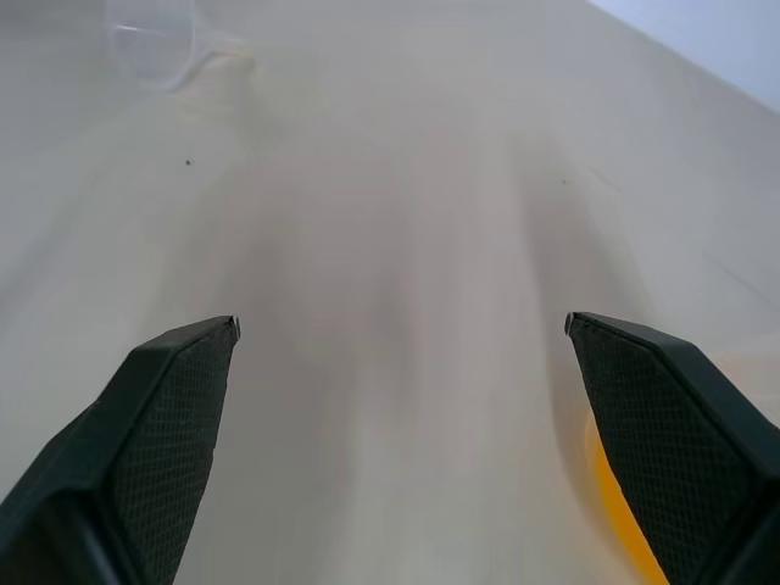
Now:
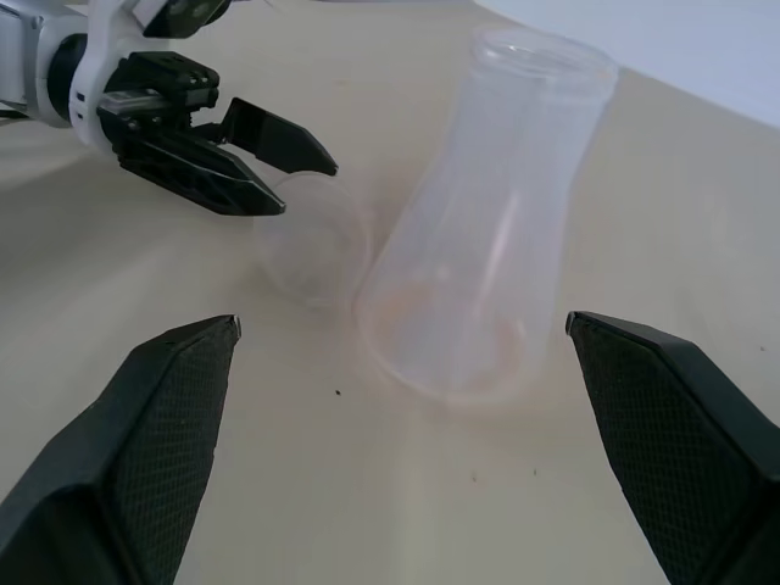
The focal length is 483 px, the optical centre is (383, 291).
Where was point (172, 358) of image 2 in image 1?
on the gripper
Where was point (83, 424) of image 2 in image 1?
on the gripper
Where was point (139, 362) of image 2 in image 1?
on the gripper
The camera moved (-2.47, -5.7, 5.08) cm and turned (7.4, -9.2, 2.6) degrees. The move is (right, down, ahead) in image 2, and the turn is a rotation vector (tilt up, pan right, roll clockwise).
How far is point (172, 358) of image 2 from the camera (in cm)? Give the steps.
Match in image 1: it moves with the camera, so can't triangulate
Depth by eye ~ 7.2 cm
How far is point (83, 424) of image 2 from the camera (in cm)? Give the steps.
Match in image 1: it moves with the camera, so can't triangulate
Depth by eye ~ 6.1 cm
